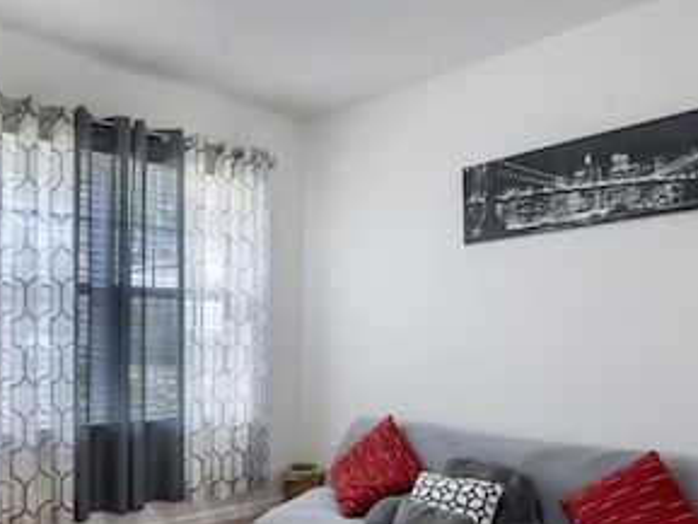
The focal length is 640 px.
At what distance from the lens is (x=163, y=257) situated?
3.30m

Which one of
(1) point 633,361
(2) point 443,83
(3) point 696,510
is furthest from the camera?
(2) point 443,83

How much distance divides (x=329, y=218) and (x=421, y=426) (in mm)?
1492

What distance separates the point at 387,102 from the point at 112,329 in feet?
6.79

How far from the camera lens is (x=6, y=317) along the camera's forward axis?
267cm

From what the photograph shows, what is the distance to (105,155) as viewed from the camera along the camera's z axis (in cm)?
315

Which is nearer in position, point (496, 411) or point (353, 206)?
point (496, 411)

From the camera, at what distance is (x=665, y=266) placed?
293 centimetres

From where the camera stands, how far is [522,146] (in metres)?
3.39

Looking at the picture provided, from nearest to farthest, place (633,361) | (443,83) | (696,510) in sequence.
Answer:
(696,510) → (633,361) → (443,83)

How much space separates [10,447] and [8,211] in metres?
1.09

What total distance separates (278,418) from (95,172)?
1.91m

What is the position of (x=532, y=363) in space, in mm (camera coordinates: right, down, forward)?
(843, 506, 3239)

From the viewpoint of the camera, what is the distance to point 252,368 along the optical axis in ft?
12.4

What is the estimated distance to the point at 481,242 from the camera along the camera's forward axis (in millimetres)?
3462

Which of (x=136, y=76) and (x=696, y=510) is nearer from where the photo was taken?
(x=696, y=510)

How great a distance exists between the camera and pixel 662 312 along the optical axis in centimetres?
292

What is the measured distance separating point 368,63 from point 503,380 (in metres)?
1.75

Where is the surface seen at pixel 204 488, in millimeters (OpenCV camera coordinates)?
(-835, 1302, 3452)

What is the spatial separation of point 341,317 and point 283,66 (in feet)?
4.93

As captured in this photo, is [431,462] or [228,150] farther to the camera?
[228,150]

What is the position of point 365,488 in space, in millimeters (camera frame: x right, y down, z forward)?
(65, 1096, 3026)

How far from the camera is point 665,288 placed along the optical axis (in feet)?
9.58
